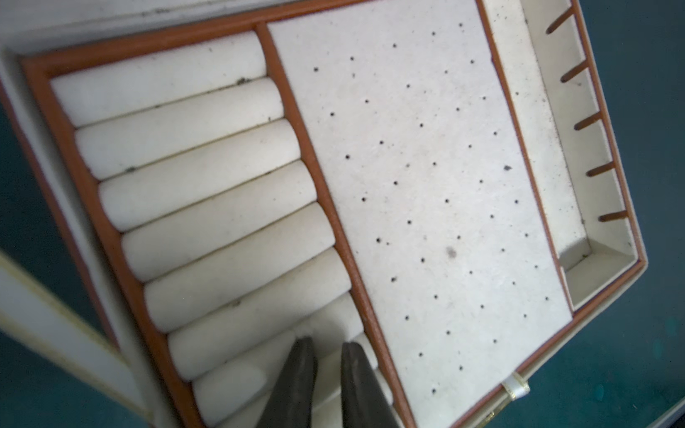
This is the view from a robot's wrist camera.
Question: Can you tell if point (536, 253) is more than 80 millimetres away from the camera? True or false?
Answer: True

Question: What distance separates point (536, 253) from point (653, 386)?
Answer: 273 millimetres

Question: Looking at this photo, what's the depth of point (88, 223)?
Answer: 69 millimetres

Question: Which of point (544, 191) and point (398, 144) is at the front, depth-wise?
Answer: Point (398, 144)

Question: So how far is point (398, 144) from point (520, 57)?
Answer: 97 millimetres

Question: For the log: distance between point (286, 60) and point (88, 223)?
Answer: 70 millimetres

